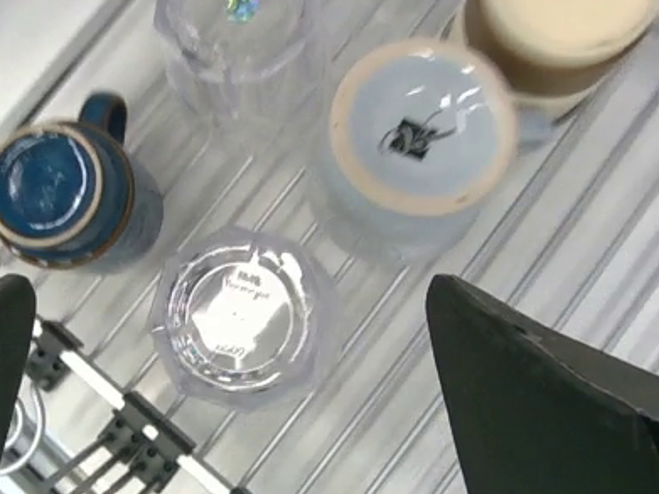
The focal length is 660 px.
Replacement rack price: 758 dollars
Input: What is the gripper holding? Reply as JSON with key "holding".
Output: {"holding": null}
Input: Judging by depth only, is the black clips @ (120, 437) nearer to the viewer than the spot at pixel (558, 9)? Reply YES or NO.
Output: NO
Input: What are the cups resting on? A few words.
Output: a pale, ridged surface
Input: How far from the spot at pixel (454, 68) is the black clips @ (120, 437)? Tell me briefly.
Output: Around 21.9 centimetres, point to point.
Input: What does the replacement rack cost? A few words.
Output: 758 dollars
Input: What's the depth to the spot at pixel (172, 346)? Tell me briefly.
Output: It's 23.6 centimetres away.
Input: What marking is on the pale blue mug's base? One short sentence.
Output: It has a dark square mark with curly dark lines over it.
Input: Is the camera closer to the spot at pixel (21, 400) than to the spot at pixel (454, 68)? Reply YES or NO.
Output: NO
